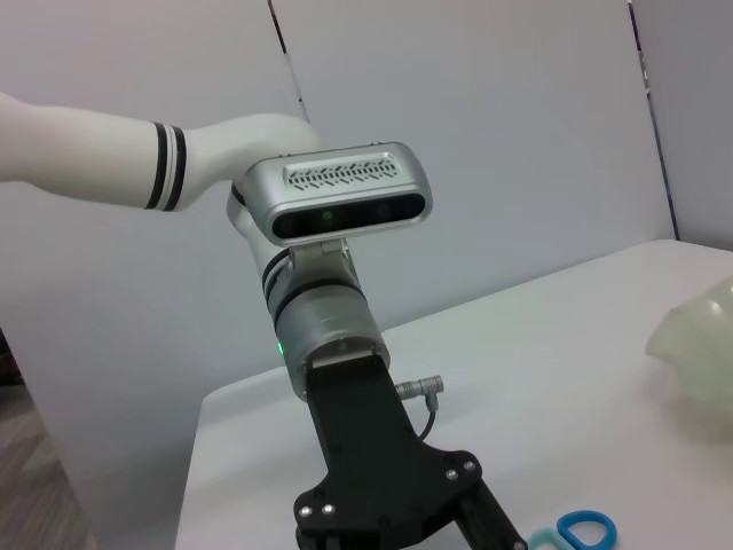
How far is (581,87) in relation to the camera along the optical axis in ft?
2.721

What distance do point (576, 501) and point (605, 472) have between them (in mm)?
32

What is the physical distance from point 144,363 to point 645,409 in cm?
55.7

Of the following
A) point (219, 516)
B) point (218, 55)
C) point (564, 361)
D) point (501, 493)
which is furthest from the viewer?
point (218, 55)

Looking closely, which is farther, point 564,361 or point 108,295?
point 108,295

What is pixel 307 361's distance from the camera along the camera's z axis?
1.240ft

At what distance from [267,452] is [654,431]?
31.4cm

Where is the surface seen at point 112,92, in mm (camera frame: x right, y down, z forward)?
(-280, -198, 749)

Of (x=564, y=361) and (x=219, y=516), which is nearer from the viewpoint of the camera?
(x=219, y=516)

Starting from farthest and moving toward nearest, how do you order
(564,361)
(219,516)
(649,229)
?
1. (649,229)
2. (564,361)
3. (219,516)

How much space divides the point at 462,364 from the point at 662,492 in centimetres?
28.3

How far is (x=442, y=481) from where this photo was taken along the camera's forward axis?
0.967ft

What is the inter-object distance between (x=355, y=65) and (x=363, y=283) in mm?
254

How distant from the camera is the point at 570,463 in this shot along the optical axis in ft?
1.479

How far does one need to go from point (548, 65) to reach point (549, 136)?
0.268ft

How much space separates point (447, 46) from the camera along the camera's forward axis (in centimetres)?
79.6

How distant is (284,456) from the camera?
0.582m

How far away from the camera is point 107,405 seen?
2.669ft

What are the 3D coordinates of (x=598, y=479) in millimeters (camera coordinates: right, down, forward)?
(136, 123, 425)

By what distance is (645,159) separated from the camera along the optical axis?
85.9cm

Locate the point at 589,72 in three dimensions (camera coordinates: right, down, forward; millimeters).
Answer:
(254, -241, 827)

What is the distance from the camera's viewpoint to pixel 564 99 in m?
0.830
